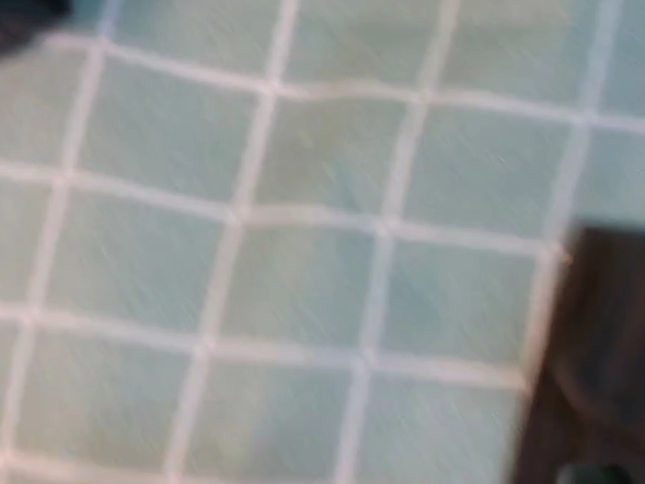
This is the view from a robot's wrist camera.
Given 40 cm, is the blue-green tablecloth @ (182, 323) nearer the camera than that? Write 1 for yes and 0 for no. 1
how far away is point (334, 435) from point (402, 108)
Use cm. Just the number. 9.0
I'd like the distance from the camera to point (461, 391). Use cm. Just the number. 26.2
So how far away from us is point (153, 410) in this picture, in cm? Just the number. 26.7
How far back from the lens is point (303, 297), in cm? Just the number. 26.8
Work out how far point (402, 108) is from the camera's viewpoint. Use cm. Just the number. 27.1
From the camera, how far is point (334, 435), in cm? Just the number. 26.3
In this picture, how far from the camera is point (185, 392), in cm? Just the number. 26.7
